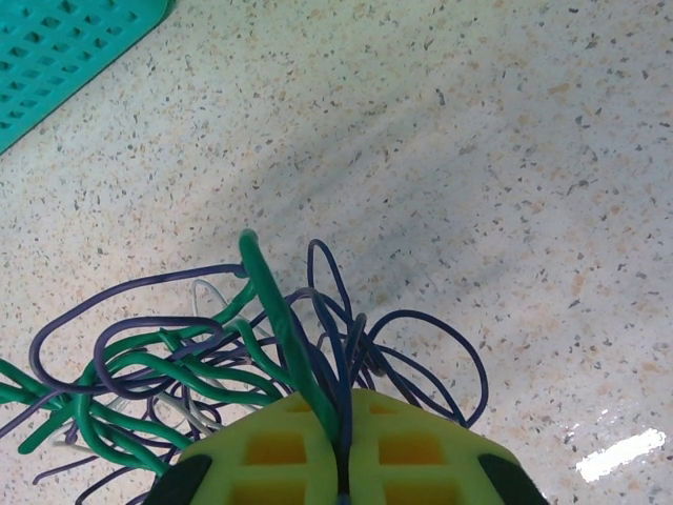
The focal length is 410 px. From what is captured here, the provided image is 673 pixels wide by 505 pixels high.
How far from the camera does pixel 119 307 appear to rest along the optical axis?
21.8cm

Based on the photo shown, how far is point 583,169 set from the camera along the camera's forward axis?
0.514 feet

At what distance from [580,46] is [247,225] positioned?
158mm

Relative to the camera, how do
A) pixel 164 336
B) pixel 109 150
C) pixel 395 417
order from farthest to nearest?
pixel 109 150 → pixel 164 336 → pixel 395 417

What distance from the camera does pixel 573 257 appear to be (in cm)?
15.7

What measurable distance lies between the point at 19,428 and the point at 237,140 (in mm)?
210

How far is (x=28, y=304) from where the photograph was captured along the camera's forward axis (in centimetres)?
23.8

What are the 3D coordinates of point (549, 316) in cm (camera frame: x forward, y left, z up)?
(15.8, -8.2, -2.3)

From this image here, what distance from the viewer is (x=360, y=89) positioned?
183mm

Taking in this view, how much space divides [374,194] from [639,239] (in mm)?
102

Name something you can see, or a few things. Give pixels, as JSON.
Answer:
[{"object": "green wire", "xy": [276, 316]}]

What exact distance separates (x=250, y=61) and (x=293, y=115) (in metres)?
0.037

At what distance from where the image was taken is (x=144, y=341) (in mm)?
147

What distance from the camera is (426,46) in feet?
0.576

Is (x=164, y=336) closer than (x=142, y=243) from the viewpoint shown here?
Yes

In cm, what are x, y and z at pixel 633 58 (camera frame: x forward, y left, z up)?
(15.3, -11.1, 7.4)

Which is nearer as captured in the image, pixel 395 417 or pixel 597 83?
pixel 395 417

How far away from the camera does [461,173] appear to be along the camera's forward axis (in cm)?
17.0
